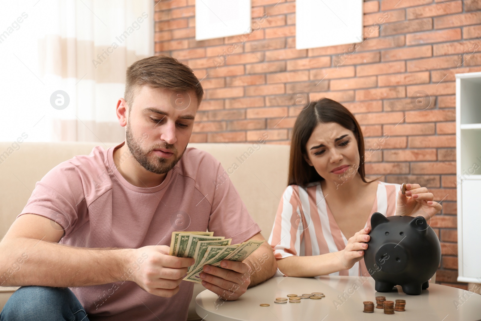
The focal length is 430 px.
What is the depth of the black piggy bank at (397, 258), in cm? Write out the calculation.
Opposite edges: (406, 215), (406, 293)
Actual size ~ 23.6 cm
Apparent size = 293 - 215 = 78 px
Depth = focal length * actual size / apparent size = 430 * 23.6 / 78 = 130.1 cm
